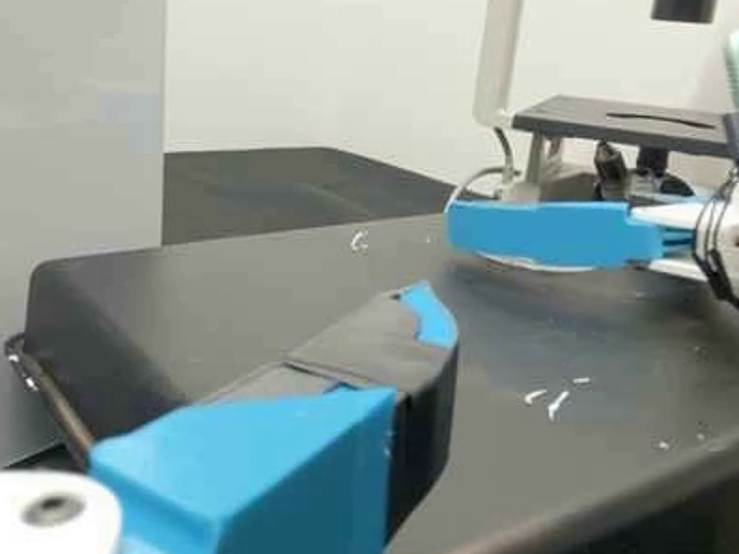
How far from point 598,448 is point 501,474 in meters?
0.043

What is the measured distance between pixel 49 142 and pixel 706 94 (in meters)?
0.788

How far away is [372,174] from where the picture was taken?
45.89 inches

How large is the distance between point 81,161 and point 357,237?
0.163 metres

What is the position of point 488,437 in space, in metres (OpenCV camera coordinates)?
(0.039, 0.053, 0.289)

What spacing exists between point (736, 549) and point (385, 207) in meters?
0.716

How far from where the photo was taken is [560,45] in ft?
3.491

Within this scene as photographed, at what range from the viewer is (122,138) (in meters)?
0.441

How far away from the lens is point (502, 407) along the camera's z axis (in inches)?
12.24

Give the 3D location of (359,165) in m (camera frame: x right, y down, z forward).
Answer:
(-0.015, -0.167, 1.229)

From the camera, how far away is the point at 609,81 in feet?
3.390

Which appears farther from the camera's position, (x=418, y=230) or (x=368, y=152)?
(x=368, y=152)

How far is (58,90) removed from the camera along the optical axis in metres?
0.405

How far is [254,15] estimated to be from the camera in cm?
121.8

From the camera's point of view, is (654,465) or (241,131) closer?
(654,465)

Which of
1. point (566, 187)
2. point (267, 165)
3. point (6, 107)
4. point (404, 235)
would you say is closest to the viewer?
point (6, 107)

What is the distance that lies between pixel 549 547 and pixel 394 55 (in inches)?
42.42

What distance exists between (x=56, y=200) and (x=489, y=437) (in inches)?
10.16

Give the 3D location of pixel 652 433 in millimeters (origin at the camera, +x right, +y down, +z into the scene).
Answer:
(97, 54, 306)

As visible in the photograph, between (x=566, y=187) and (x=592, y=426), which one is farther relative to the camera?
(x=566, y=187)

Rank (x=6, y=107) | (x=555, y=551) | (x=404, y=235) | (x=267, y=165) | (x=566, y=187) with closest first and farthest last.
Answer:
(x=555, y=551) → (x=6, y=107) → (x=404, y=235) → (x=566, y=187) → (x=267, y=165)

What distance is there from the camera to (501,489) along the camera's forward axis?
0.848 ft

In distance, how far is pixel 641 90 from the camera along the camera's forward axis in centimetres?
101.3
